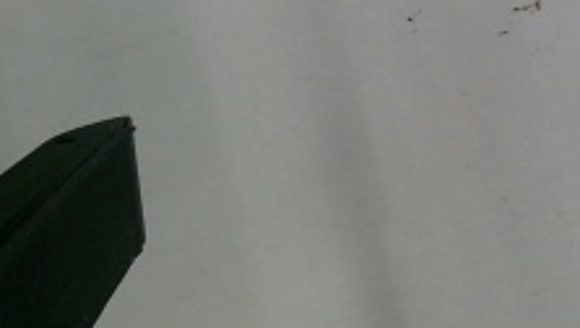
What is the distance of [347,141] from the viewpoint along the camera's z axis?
239mm

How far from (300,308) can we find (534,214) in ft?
0.344

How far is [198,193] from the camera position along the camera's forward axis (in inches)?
9.56

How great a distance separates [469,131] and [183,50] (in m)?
0.128

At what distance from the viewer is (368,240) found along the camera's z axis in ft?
0.776

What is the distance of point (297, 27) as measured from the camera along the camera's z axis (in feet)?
0.796

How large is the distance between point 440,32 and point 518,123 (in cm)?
5.2

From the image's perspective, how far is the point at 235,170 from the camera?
242 mm

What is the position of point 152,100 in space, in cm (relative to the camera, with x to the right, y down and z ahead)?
(-5.8, -2.8, 24.6)

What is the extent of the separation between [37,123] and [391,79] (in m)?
0.151

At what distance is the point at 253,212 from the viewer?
241 millimetres

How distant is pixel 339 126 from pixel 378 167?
24mm

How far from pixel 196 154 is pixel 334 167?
58mm

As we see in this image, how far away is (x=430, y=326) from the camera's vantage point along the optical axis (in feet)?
0.765

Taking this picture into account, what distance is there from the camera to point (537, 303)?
0.756 feet

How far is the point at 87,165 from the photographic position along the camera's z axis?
0.277 ft

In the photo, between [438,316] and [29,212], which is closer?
[29,212]

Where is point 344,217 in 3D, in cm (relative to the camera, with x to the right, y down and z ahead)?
(2.3, 2.2, 23.8)

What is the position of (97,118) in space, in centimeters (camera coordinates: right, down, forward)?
(-8.0, -2.0, 24.7)

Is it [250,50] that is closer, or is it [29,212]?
[29,212]
